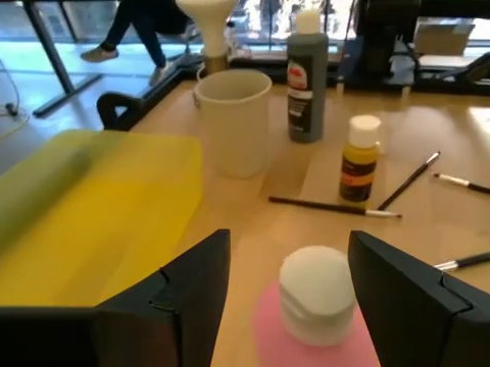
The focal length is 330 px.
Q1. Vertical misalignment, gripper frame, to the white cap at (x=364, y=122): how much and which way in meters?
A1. up: 0.007

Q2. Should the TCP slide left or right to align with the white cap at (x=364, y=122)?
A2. right

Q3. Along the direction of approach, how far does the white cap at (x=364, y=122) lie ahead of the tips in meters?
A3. 0.210

